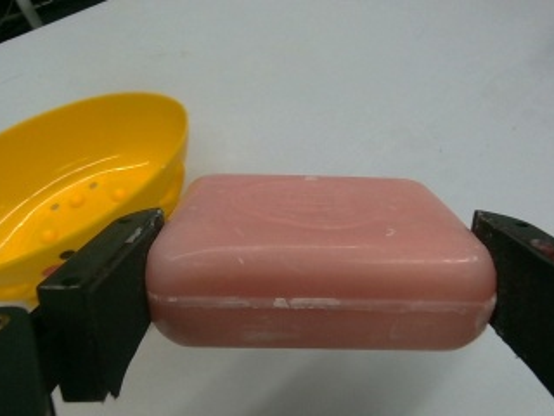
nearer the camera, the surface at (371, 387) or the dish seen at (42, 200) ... The surface at (371, 387).
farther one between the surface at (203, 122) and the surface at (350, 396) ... The surface at (203, 122).
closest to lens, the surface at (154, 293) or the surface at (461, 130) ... The surface at (154, 293).
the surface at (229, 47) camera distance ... 0.297 m.
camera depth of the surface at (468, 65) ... 0.273 m.
